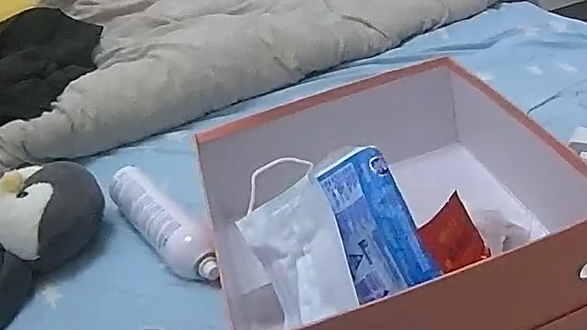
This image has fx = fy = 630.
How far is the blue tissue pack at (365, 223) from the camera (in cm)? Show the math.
Real span ≈ 6.4 cm
Edge pixels: (339, 233), (408, 209)
Apparent span = √((408 - 339)² + (233 - 209)²) = 73 px
Distance = focal length · real span / apparent span = 630 · 6.4 / 73 = 55.2 cm
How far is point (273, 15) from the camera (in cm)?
101.4
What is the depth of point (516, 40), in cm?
95.1
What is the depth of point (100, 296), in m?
0.674
